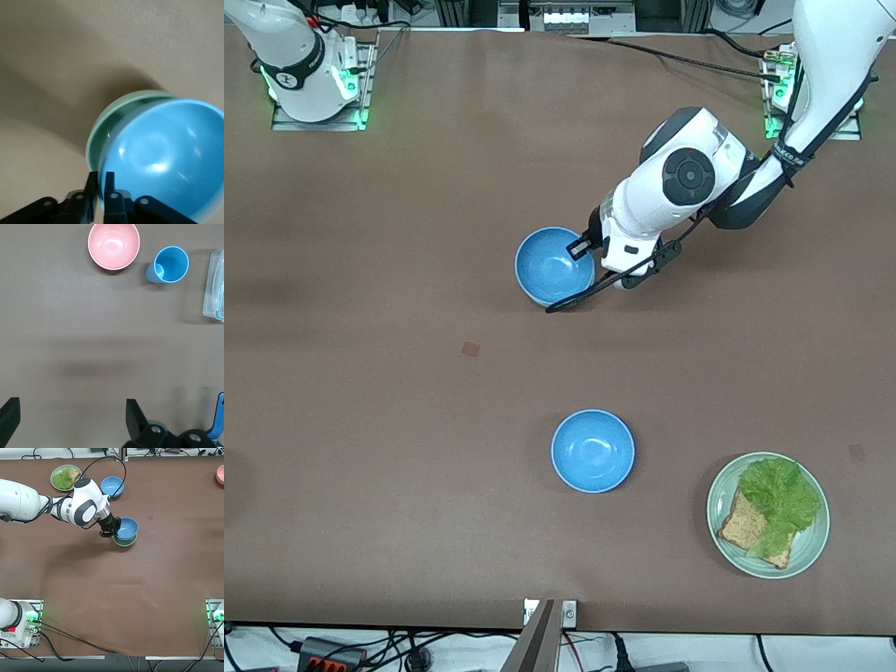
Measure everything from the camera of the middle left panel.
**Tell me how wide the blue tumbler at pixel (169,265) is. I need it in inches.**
Something like 3.6 in.

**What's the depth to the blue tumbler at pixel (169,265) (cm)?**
49.8 cm.

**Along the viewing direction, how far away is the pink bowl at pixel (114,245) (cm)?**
Somewhere near 50.8 cm.

